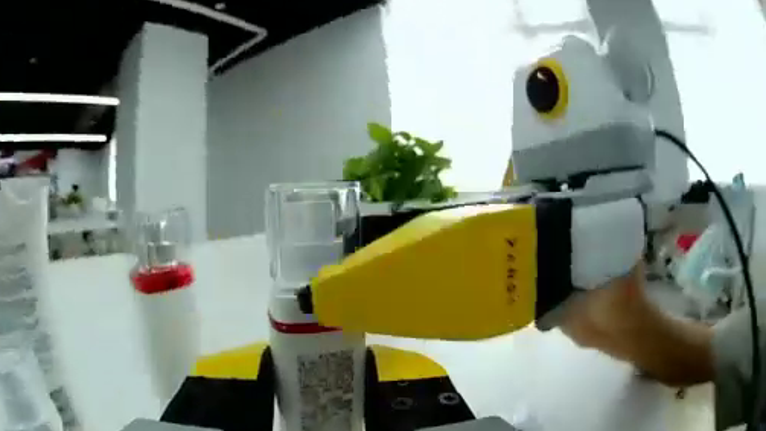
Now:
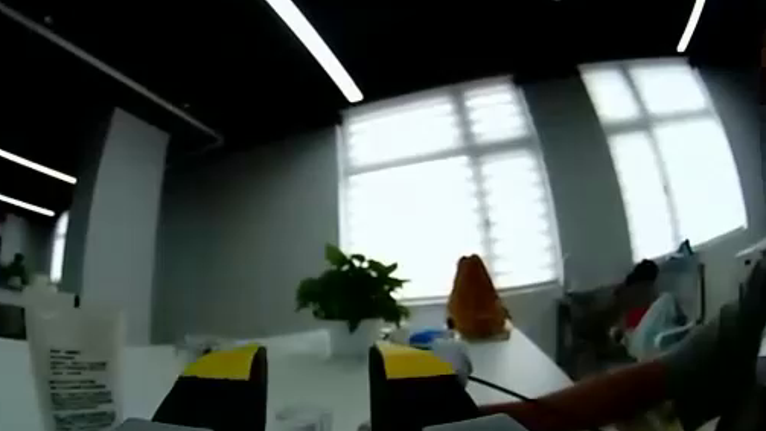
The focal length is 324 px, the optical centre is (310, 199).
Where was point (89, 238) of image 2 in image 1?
[137, 154]
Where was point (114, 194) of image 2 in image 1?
[158, 104]
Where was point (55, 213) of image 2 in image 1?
[107, 137]
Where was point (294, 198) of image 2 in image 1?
[342, 82]
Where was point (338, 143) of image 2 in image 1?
[383, 23]
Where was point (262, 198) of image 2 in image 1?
[310, 85]
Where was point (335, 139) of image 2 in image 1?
[380, 19]
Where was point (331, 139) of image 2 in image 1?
[375, 19]
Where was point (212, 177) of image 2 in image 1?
[257, 71]
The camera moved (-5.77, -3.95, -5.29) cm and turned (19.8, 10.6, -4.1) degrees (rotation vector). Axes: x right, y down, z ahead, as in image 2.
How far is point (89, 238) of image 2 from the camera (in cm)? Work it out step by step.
Match in image 1: (137, 154)
Lens distortion: too large to triangulate
Depth by eye ≈ 220.9 cm
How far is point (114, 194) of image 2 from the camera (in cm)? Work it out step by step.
Match in image 1: (158, 104)
Lens distortion: too large to triangulate
Depth by eye ≈ 250.6 cm
